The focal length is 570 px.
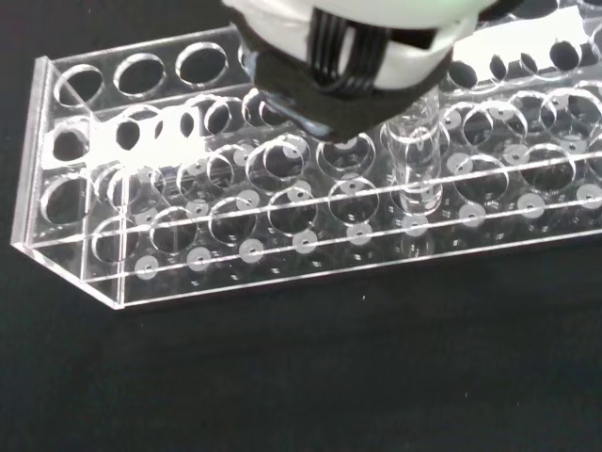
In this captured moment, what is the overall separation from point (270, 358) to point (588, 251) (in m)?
0.136

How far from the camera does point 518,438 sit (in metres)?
0.210

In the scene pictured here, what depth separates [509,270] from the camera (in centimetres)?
23.6

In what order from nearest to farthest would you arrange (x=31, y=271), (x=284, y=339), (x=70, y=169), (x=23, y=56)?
(x=70, y=169) < (x=284, y=339) < (x=31, y=271) < (x=23, y=56)

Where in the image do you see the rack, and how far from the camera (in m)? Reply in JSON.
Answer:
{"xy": [84, 273], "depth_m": 0.220}

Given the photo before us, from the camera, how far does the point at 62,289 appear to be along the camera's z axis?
0.263 metres

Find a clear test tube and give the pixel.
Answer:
(415, 161)

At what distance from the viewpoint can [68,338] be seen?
0.253m

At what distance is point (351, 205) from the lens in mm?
244

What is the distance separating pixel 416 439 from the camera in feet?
0.705

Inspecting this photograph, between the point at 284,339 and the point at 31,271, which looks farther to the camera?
the point at 31,271

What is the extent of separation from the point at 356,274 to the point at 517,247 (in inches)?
2.64

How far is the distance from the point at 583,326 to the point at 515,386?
36mm

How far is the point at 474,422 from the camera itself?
0.214 m

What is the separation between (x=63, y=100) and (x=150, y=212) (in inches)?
2.41

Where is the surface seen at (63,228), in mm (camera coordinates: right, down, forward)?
(-84, 1, 202)

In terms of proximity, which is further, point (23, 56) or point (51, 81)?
point (23, 56)

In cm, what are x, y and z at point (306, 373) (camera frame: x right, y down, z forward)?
(0.1, 5.9, 23.1)

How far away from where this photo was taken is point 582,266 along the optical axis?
0.232 m
